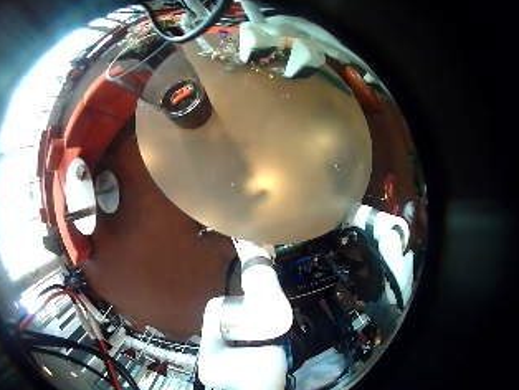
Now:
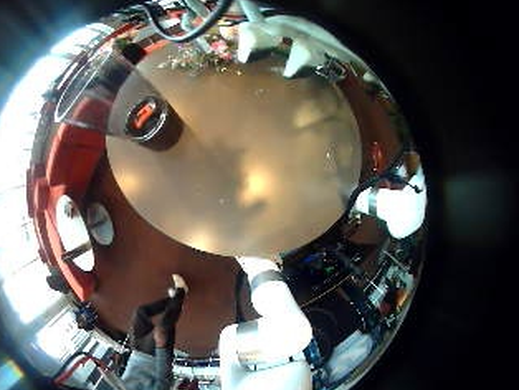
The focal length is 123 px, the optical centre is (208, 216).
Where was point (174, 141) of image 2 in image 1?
[201, 123]
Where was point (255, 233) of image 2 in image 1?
[257, 221]
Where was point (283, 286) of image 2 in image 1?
[273, 273]
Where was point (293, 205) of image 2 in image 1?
[296, 204]
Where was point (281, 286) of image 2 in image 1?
[272, 273]
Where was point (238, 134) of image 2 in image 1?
[260, 129]
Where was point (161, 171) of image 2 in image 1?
[183, 147]
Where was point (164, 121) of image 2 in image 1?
[198, 103]
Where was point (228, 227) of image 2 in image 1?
[234, 210]
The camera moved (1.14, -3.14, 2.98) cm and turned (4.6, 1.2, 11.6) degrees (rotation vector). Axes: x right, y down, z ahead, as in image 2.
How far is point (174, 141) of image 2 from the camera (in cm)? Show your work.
Match in image 1: (201, 123)
Lens distortion: too large to triangulate
Depth ≈ 27.1 cm
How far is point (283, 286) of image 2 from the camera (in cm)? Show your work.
Match in image 1: (273, 273)
Lens distortion: too large to triangulate
Depth ≈ 22.3 cm
